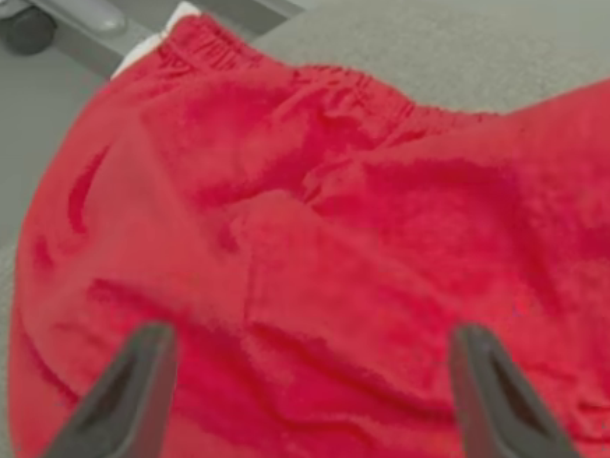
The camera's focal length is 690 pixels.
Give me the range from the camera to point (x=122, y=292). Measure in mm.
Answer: ~157 millimetres
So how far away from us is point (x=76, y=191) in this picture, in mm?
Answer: ~202 millimetres
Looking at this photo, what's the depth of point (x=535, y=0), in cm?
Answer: ~60.1 centimetres
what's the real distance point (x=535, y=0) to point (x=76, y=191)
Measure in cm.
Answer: ~51.1 centimetres
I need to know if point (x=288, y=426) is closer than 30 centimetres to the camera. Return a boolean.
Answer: true
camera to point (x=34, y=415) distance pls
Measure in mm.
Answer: ~166 millimetres
